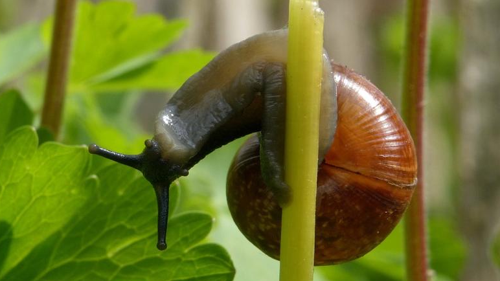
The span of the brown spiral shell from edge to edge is 1.9 centimeters.
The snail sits 11.6 centimeters from the camera.
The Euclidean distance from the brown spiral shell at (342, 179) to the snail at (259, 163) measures 0.9 centimeters.
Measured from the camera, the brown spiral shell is 11.6 centimeters away.
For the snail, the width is 2.1 centimeters.
